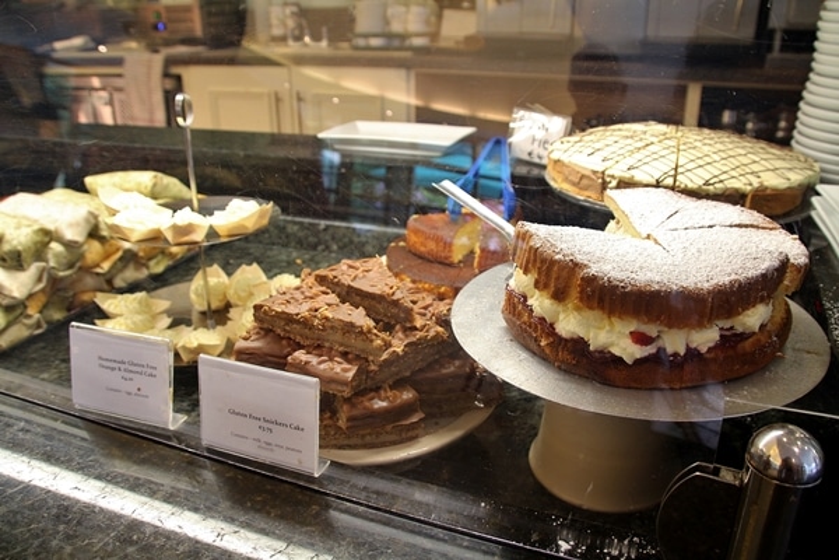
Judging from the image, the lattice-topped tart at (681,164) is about 10.8in long.
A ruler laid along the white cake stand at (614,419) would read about 11.5in.
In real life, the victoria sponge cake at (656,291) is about 9.4in long.
